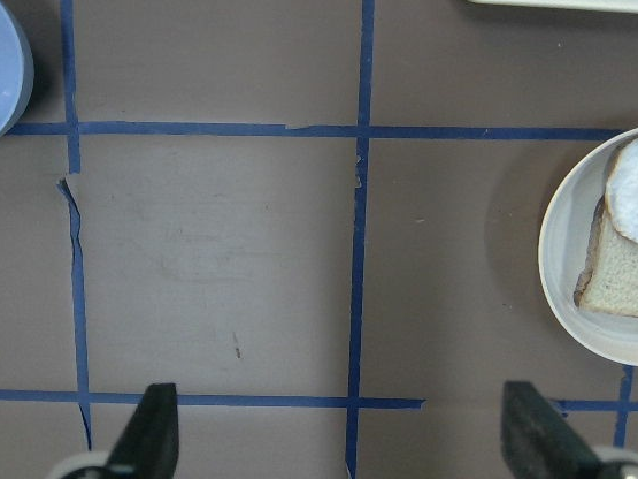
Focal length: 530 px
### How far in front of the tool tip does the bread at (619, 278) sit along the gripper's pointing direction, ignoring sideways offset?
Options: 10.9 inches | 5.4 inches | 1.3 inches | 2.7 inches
10.9 inches

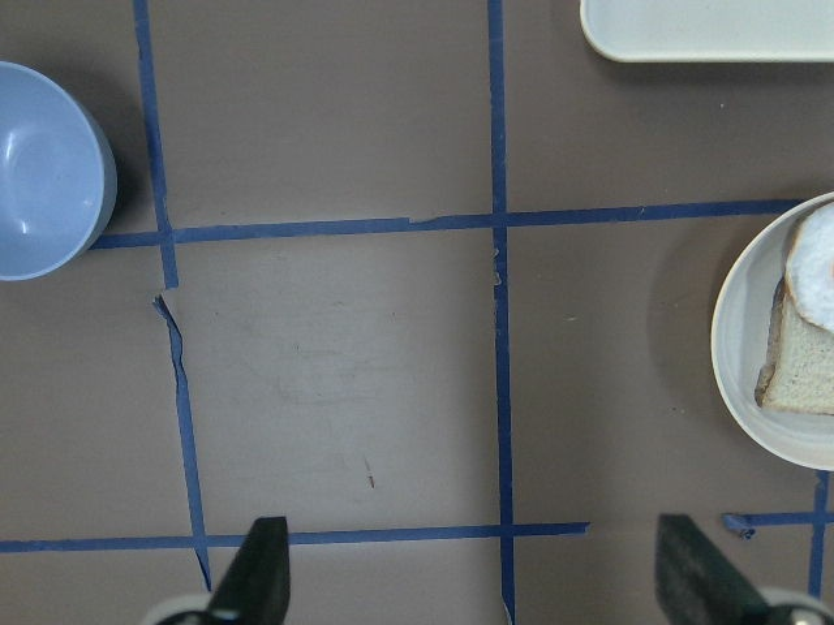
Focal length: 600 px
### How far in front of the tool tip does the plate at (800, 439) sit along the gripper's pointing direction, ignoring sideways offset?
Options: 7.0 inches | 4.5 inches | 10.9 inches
10.9 inches

